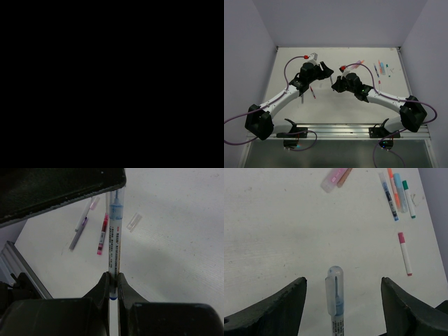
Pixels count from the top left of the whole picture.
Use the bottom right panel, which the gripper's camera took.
(1) Find the distance between point (x=322, y=190) and the camera. Answer in m.
Solution: 0.416 metres
(2) Judging from the image, how far is point (x=310, y=247) from the translucent pen cap located at (x=334, y=287), in m?
Solution: 0.231 metres
(3) please estimate depth for point (x=237, y=230)
Answer in m.
Solution: 0.311 metres
(4) What's the range from the camera to the translucent pen cap located at (x=334, y=287), in m?
Solution: 0.152 metres
